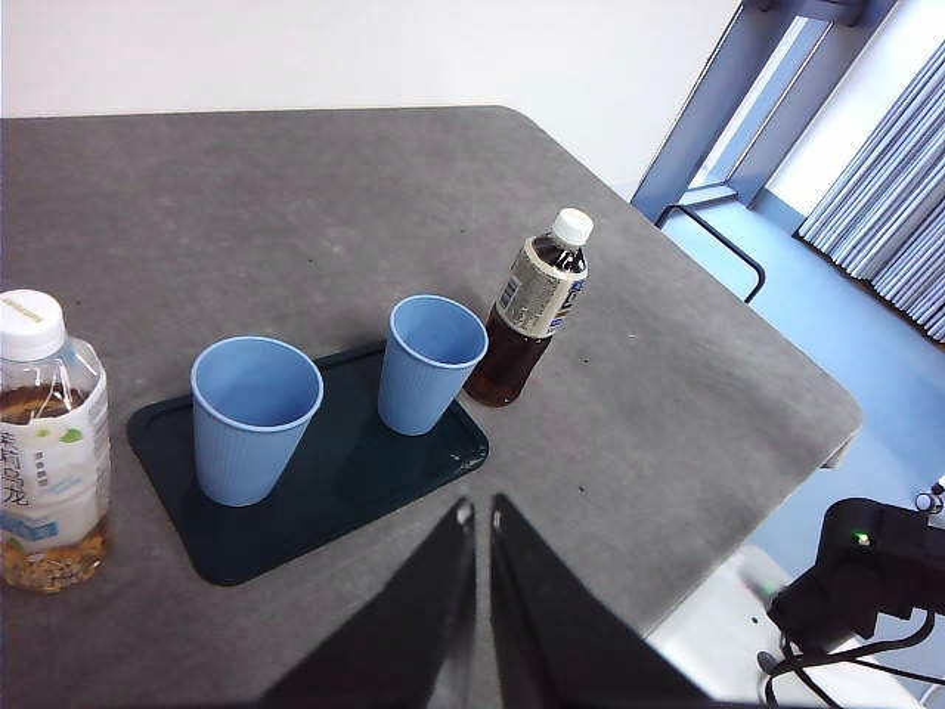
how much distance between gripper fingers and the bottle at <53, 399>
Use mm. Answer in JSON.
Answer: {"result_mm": 282}
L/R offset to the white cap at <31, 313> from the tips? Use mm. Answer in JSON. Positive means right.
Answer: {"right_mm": -204}
